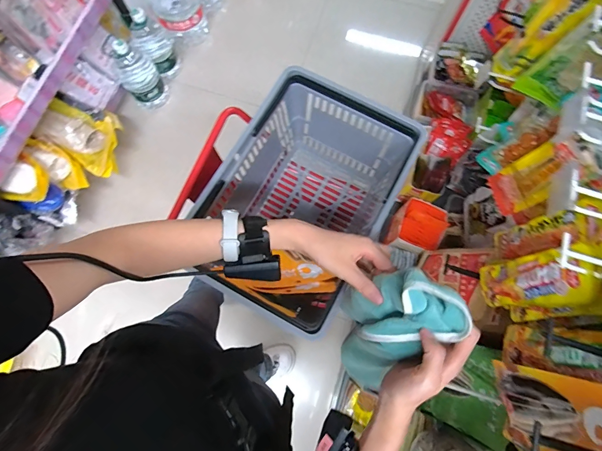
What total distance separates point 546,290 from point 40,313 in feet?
1.827

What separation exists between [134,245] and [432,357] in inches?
12.27

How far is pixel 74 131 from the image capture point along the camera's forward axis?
4.329 ft

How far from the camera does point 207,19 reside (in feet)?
5.836

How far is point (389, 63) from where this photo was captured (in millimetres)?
1836

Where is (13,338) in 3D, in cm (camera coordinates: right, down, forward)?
(-19.7, 7.7, 23.7)

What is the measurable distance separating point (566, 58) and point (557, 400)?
2.033 ft

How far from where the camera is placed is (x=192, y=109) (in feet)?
5.436

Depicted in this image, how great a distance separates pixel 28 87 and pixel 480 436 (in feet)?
5.328

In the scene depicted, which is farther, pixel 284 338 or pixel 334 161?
pixel 284 338

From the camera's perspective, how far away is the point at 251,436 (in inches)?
15.96

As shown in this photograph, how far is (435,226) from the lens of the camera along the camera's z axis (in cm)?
96.9

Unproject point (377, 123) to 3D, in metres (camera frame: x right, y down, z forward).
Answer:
(0.146, -0.195, 0.659)

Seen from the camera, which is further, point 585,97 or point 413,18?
point 413,18

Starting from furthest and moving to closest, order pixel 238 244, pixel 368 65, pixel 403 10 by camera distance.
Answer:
pixel 403 10
pixel 368 65
pixel 238 244

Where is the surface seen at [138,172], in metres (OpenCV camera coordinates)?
(-0.767, -0.251, 1.635)

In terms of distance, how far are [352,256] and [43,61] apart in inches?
54.87

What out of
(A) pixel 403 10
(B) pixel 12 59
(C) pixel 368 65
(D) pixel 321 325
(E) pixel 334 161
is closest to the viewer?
(D) pixel 321 325

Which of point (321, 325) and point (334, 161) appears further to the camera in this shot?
point (334, 161)

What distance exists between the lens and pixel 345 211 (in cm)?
79.8

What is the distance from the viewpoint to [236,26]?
6.221 ft

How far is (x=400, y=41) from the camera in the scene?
2.156 m

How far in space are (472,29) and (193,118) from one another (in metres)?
1.225
